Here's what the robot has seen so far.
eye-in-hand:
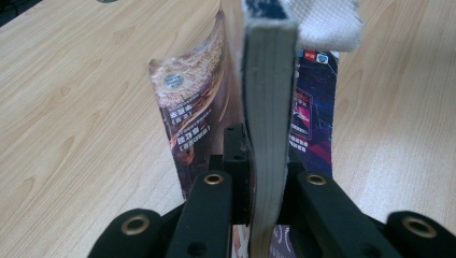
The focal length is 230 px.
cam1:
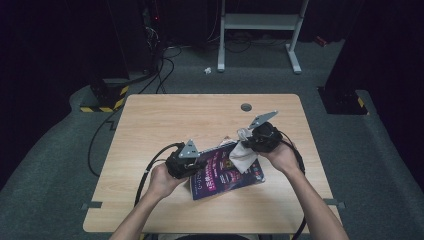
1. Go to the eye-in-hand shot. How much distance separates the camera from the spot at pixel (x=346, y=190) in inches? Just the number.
8.0
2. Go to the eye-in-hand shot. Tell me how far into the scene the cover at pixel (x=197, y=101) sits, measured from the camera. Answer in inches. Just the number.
6.7
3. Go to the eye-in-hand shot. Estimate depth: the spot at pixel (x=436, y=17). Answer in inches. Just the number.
11.9
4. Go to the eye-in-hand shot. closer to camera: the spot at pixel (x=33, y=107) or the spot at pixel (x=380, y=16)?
spot at pixel (x=33, y=107)
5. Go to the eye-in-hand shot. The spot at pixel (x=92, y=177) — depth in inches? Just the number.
8.7
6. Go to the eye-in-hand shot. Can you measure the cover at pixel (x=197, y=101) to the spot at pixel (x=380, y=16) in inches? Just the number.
11.6
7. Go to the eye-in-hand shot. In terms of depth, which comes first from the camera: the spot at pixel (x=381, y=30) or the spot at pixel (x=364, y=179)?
spot at pixel (x=364, y=179)
